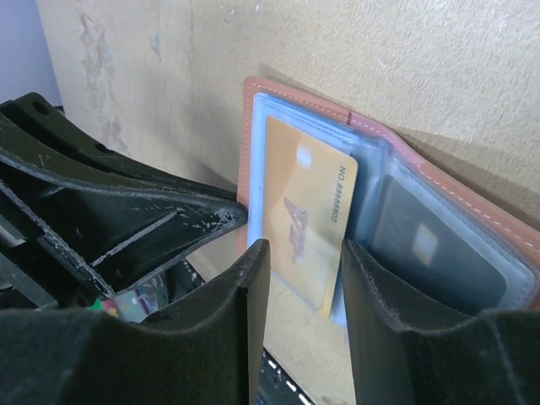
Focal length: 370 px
Q: Estimate how far the spot at (399,370) lies from the spot at (213,72) in the physical scene.
A) 35.3 cm
B) 18.9 cm
A: B
Q: Give the depth of the spot at (269,57) relative to the camera.
A) 4.6 cm
B) 8.8 cm
C) 16.7 cm
A: C
Q: How far is the spot at (470,56) from where the picture was taken?
A) 4.6 cm
B) 21.0 cm
C) 9.8 cm
D) 2.1 cm
A: C
Q: the depth at the spot at (197,359)?
A) 1.8 cm
B) 9.9 cm
C) 3.1 cm
D) 5.6 cm
A: D
Q: please estimate depth for the spot at (174,168)
A) 19.9 cm
B) 43.7 cm
C) 13.4 cm
D) 29.5 cm
A: D
Q: Tell me how far into the scene the spot at (476,386) sits, measured from the camera.
A) 2.5 cm
B) 3.6 cm
C) 1.7 cm
A: B
